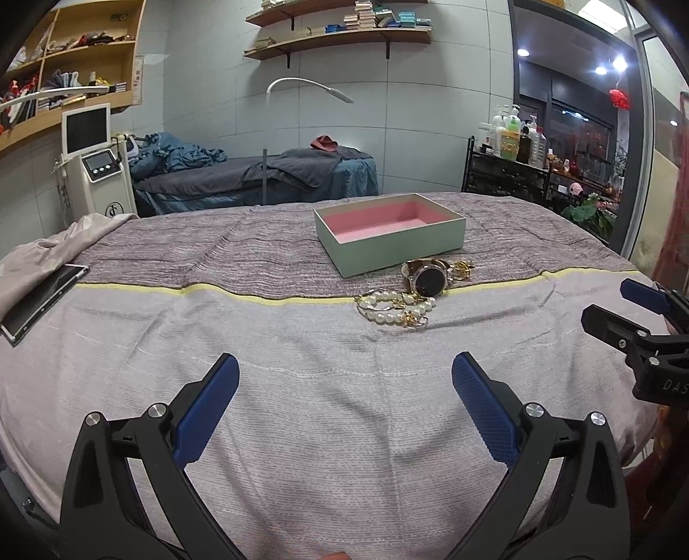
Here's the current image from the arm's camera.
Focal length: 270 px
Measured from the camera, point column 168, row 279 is 32.2 cm away.
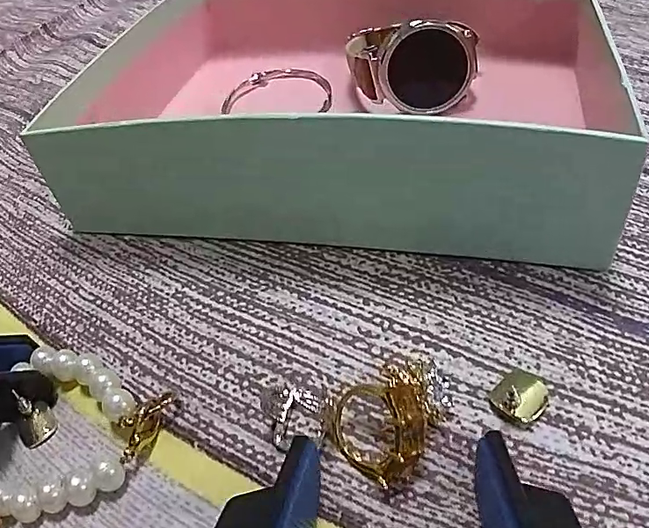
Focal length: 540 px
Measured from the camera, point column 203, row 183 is 16.5 cm away.
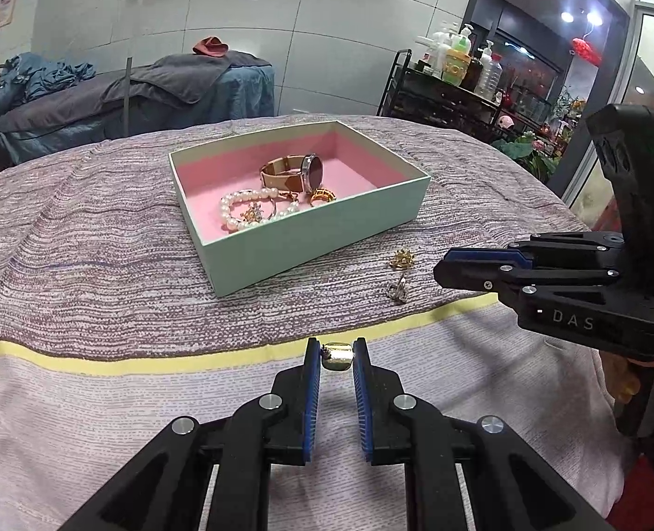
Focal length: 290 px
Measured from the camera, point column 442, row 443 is 5.9 cm away.
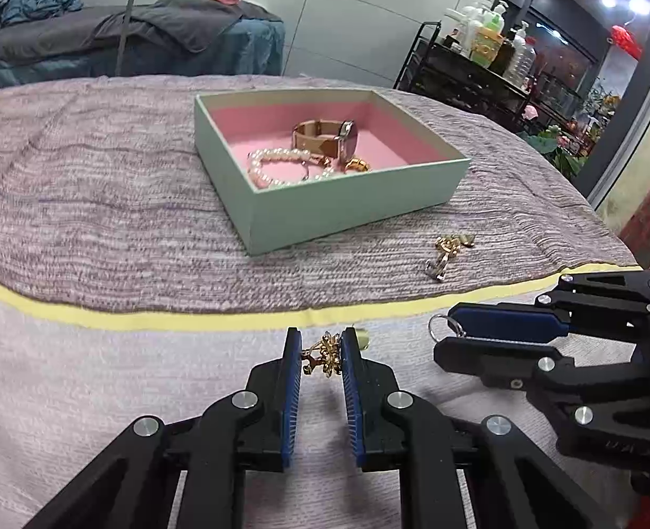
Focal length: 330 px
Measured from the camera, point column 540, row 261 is 26.3 cm away.
